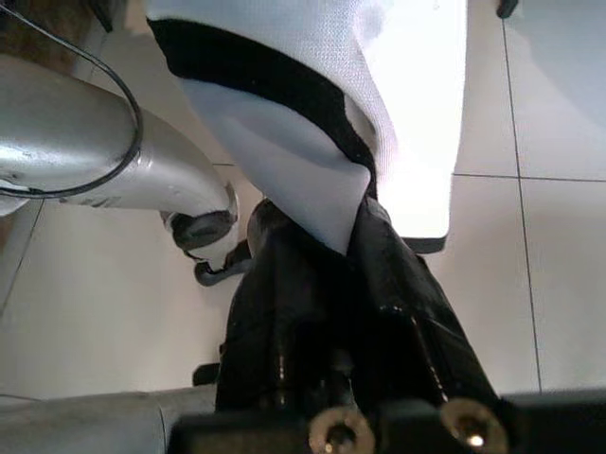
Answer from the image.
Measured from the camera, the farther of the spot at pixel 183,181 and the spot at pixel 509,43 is the spot at pixel 509,43.
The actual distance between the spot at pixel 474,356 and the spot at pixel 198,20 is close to seventy-seven millimetres.
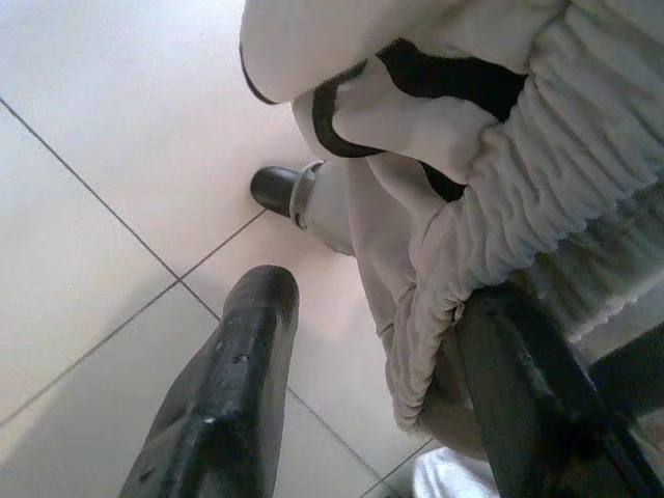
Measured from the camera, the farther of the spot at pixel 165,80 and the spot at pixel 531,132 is the spot at pixel 165,80.
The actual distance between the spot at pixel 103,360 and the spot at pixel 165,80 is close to four hundred twelve millimetres.
